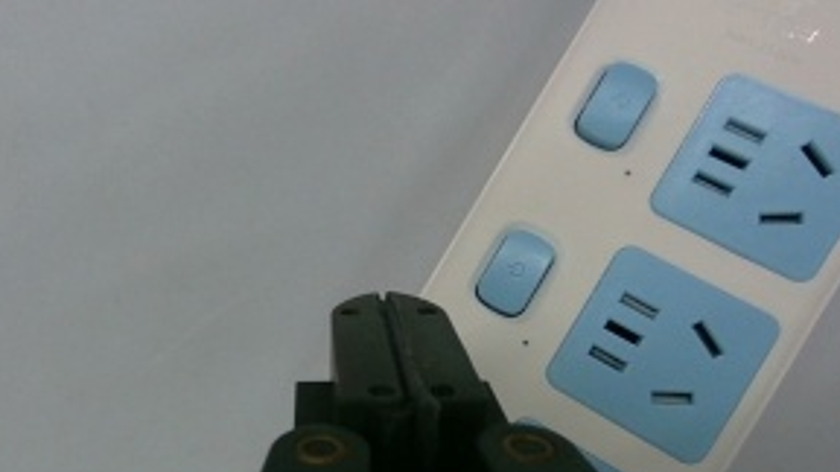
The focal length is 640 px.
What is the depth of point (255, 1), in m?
0.20
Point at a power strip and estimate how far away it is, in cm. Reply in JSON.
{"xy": [739, 112], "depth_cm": 13.0}
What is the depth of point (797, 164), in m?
0.13
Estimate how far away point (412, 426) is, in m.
0.08
